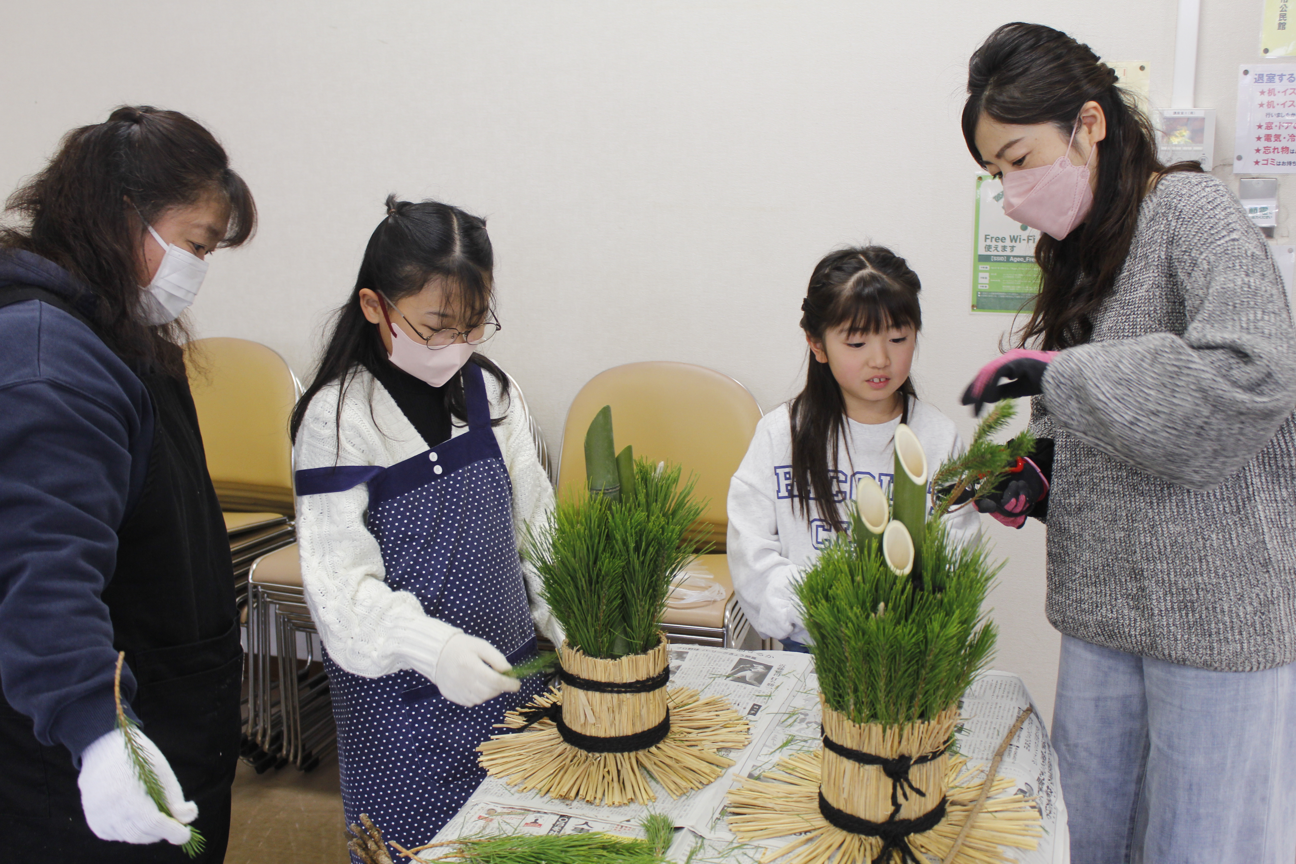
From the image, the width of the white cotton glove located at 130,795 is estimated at 0.10 m.
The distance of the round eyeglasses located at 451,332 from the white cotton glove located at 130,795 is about 0.64 m.
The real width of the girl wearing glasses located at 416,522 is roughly 0.31 m.
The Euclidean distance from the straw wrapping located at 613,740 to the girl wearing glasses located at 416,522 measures 0.42 m.
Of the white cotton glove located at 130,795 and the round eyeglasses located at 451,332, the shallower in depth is the white cotton glove.
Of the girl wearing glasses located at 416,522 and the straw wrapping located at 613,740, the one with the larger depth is the girl wearing glasses.
